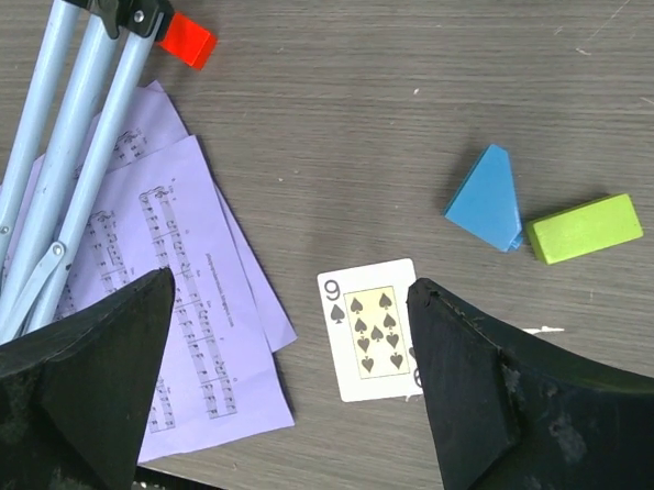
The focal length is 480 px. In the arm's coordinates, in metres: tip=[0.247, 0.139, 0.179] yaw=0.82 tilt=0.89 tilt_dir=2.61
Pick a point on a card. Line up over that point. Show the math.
Card: at (364, 291)
Spot straight below the gripper: (359, 249)
Error right in the image ≈ 0.004 m
Error up in the image ≈ -0.028 m
Image right, in the arm's axes = (cos(yaw), sin(yaw)) = (cos(0.82), sin(0.82)) = (0.682, 0.731)
Image up, in the arm's axes = (-sin(yaw), cos(yaw)) = (-0.731, 0.682)
Move = error right × image right + error up × image up = 0.004 × (0.682, 0.731) + (-0.028) × (-0.731, 0.682) = (0.023, -0.016) m
New position = tip + move = (0.247, 0.139) + (0.023, -0.016) = (0.270, 0.123) m
Distance to move = √(0.023² + (-0.016)²) = 0.028 m
Lined up before the move (within 0.02 m)? 0.028 ≥ 0.02, so no
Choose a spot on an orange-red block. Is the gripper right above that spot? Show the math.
Orange-red block: at (189, 40)
Spot straight below the gripper: (359, 249)
Error right in the image ≈ -0.111 m
Error up in the image ≈ 0.138 m
Image right, in the arm's axes = (cos(yaw), sin(yaw)) = (cos(0.82), sin(0.82)) = (0.682, 0.731)
Image up, in the arm's axes = (-sin(yaw), cos(yaw)) = (-0.731, 0.682)
Move = error right × image right + error up × image up = -0.111 × (0.682, 0.731) + 0.138 × (-0.731, 0.682) = (-0.177, 0.013) m
New position = tip + move = (0.247, 0.139) + (-0.177, 0.013) = (0.070, 0.152) m
Distance to move = √((-0.177)² + 0.013²) = 0.177 m
Lined up (within 0.02 m)? 0.177 ≥ 0.02, so no
